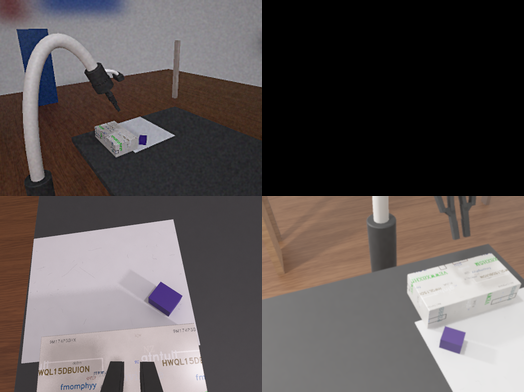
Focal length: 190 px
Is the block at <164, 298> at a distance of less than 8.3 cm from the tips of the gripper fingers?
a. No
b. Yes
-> a
